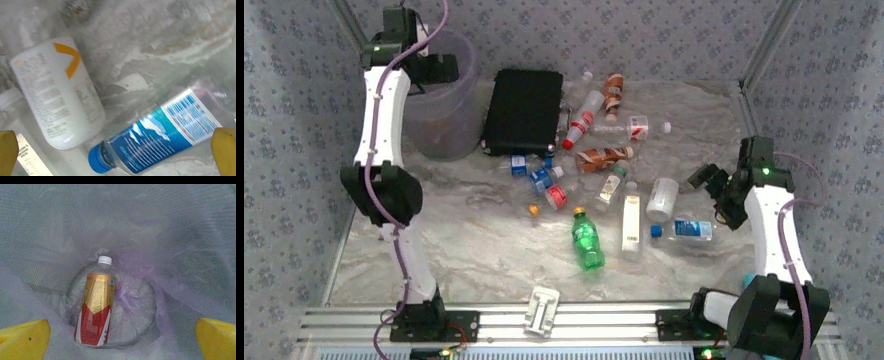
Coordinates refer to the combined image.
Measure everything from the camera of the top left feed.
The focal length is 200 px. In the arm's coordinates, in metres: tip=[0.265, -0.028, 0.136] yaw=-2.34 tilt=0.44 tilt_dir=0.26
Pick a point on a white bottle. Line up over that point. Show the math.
White bottle: at (60, 94)
Going straight down, the gripper lands at: (157, 73)
Error right in the image ≈ -0.076 m
Error up in the image ≈ -0.009 m
Image right, in the arm's axes = (cos(yaw), sin(yaw)) = (cos(-2.34), sin(-2.34)) = (-0.696, -0.718)
Image up, in the arm's axes = (-sin(yaw), cos(yaw)) = (0.718, -0.696)
Move = error right * image right + error up * image up = -0.076 * (-0.696, -0.718) + (-0.009) * (0.718, -0.696) = (0.046, 0.061) m
New position = tip + move = (0.265, -0.028) + (0.046, 0.061) = (0.311, 0.033) m
Length of the move = sqrt(0.046^2 + 0.061^2) = 0.076 m
Lined up before the move (within 0.02 m)? 0.076 >= 0.02, so no
